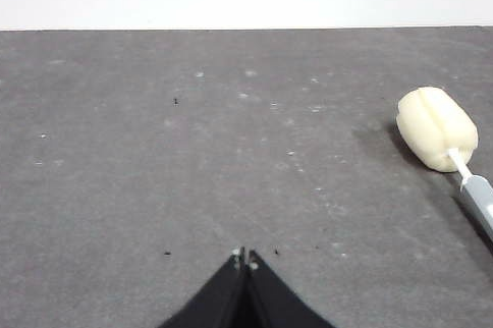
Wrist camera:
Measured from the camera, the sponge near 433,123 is 15.2 inches away.
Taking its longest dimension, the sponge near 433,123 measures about 3.2 inches.
